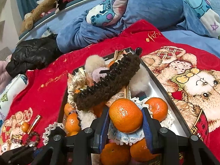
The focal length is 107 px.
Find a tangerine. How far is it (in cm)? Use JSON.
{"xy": [125, 115], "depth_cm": 9.8}
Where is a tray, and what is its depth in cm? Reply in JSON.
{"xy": [162, 86], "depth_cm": 17.1}
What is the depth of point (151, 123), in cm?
8.9
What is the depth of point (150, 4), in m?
0.42
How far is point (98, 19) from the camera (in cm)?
56.2
